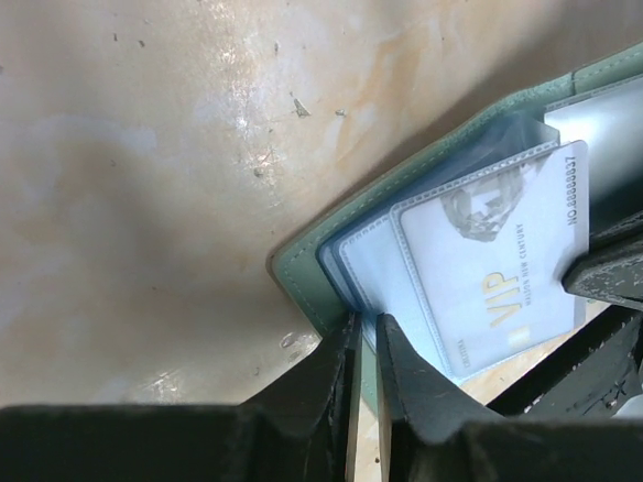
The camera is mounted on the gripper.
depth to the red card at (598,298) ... Not in the image
card (x, y) ... (489,270)
